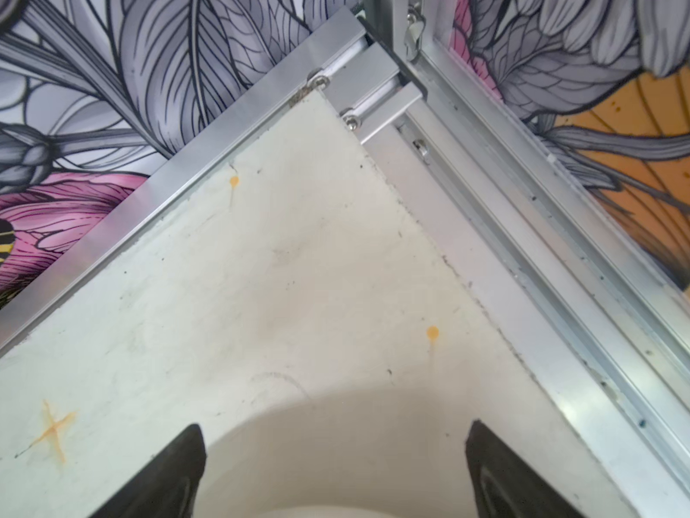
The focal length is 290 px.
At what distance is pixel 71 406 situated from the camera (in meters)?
0.15

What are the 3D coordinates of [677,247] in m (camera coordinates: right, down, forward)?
(0.149, -0.004, 0.136)

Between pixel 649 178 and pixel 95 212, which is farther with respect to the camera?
pixel 95 212

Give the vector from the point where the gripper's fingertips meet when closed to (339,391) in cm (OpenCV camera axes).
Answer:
(0.0, -0.1, 3.1)

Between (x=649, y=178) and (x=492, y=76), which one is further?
(x=492, y=76)

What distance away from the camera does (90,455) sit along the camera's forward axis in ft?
0.47

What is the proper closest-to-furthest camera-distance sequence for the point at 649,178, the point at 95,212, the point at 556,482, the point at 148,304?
the point at 556,482, the point at 649,178, the point at 148,304, the point at 95,212

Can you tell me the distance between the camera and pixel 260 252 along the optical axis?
14.9 cm

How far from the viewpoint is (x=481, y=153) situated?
0.15m

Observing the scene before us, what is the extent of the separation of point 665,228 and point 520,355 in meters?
0.09

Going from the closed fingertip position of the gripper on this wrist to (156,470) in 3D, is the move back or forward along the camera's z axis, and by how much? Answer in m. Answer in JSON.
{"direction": "back", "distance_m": 0.024}

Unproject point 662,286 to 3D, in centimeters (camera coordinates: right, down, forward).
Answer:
(14.1, 1.1, 13.3)

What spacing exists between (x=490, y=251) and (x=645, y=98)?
0.240ft

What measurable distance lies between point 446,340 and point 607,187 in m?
0.11

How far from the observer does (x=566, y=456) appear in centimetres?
11.0

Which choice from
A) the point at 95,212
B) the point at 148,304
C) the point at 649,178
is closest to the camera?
the point at 649,178

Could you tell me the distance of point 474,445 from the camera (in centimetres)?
8.9

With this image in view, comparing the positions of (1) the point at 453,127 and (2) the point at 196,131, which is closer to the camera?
(1) the point at 453,127

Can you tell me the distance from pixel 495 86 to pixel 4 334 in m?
0.33

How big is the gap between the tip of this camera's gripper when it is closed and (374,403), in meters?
0.03

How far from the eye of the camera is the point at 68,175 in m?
0.16

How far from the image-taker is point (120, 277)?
16.3cm

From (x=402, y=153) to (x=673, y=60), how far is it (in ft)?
0.31

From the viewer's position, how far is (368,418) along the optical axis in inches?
4.66

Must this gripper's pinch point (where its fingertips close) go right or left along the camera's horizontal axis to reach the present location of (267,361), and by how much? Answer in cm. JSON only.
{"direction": "left", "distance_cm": 3.4}

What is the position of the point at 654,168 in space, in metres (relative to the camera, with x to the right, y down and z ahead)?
(0.130, -0.035, 0.128)

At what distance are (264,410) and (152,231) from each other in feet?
0.38
